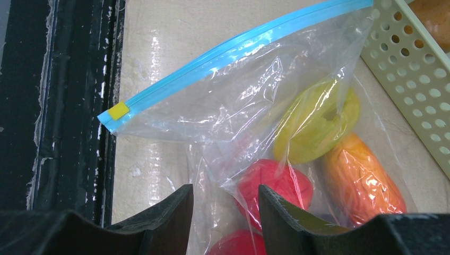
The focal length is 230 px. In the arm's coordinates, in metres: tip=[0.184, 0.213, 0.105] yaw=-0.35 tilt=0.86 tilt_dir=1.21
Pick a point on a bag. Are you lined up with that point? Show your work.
Bag: at (258, 107)
Where the gripper would land, going straight down: (224, 176)
Gap right in the picture ≈ 0.037 m
Gap up in the picture ≈ 0.072 m
Picture right, in the arm's axes = (cos(yaw), sin(yaw)) = (cos(-0.35), sin(-0.35)) = (0.939, -0.343)
Picture up, in the arm's axes = (-sin(yaw), cos(yaw)) = (0.343, 0.939)
Move = gap right · picture right + gap up · picture up = 0.037 · (0.939, -0.343) + 0.072 · (0.343, 0.939) = (0.059, 0.055) m
New position = tip + move = (0.184, 0.213) + (0.059, 0.055) = (0.243, 0.268) m
Distance to move = √(0.059² + 0.055²) = 0.081 m
Lined up (within 0.02 m)? 0.081 ≥ 0.02, so no
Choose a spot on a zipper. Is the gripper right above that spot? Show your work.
Zipper: at (242, 45)
Where the gripper would land, going straight down: (224, 176)
Gap right in the picture ≈ 0.012 m
Gap up in the picture ≈ 0.095 m
Picture right, in the arm's axes = (cos(yaw), sin(yaw)) = (cos(-0.35), sin(-0.35)) = (0.939, -0.343)
Picture up, in the arm's axes = (-sin(yaw), cos(yaw)) = (0.343, 0.939)
Move = gap right · picture right + gap up · picture up = 0.012 · (0.939, -0.343) + 0.095 · (0.343, 0.939) = (0.044, 0.085) m
New position = tip + move = (0.184, 0.213) + (0.044, 0.085) = (0.228, 0.298) m
Distance to move = √(0.044² + 0.085²) = 0.096 m
Lined up (within 0.02 m)? 0.096 ≥ 0.02, so no
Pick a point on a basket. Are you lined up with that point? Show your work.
Basket: at (407, 60)
Where the gripper would land, going straight down: (224, 176)
Gap right in the picture ≈ 0.167 m
Gap up in the picture ≈ 0.105 m
Picture right, in the arm's axes = (cos(yaw), sin(yaw)) = (cos(-0.35), sin(-0.35)) = (0.939, -0.343)
Picture up, in the arm's axes = (-sin(yaw), cos(yaw)) = (0.343, 0.939)
Move = gap right · picture right + gap up · picture up = 0.167 · (0.939, -0.343) + 0.105 · (0.343, 0.939) = (0.193, 0.041) m
New position = tip + move = (0.184, 0.213) + (0.193, 0.041) = (0.377, 0.254) m
Distance to move = √(0.193² + 0.041²) = 0.197 m
Lined up (within 0.02 m)? 0.197 ≥ 0.02, so no
